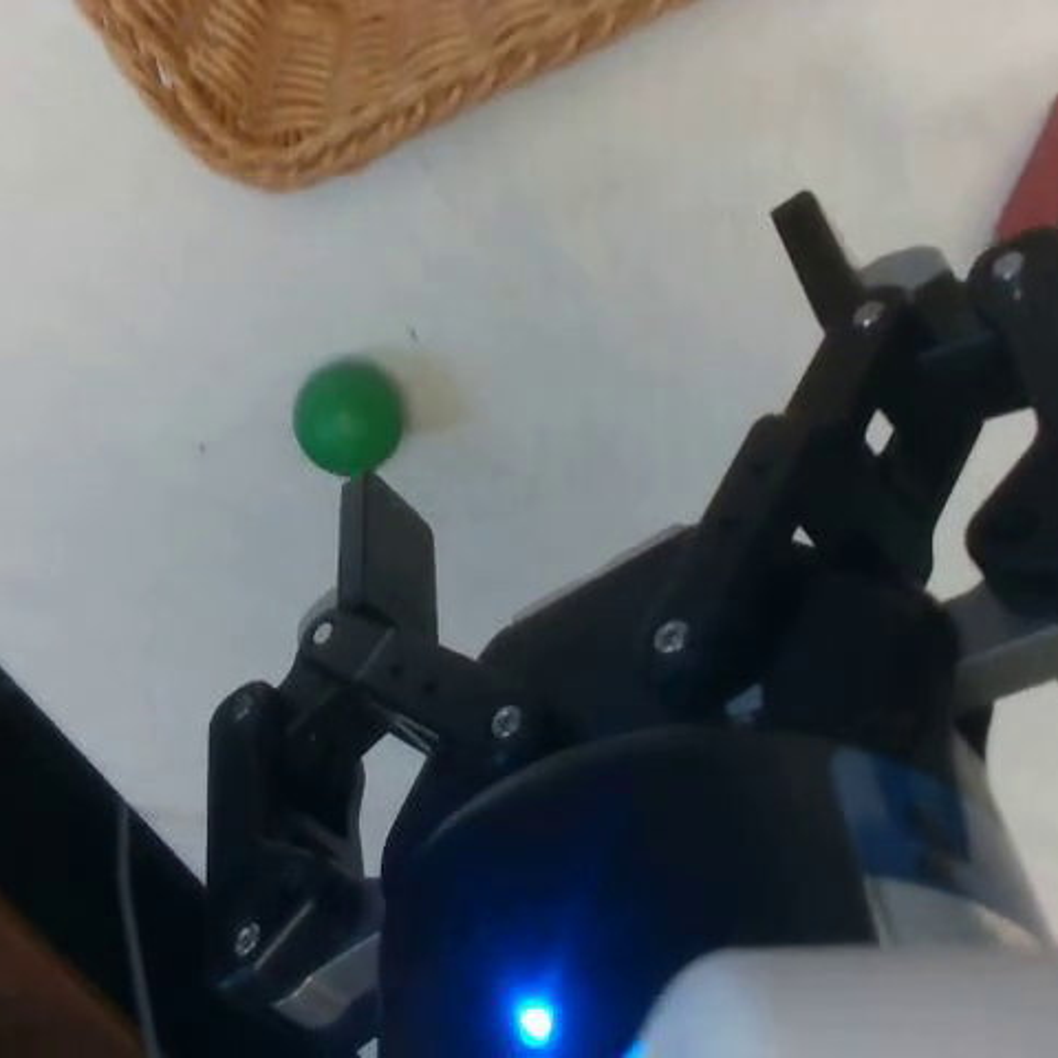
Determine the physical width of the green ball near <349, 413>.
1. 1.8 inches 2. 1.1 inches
1.
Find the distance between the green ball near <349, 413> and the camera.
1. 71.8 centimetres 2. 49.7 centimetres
2.
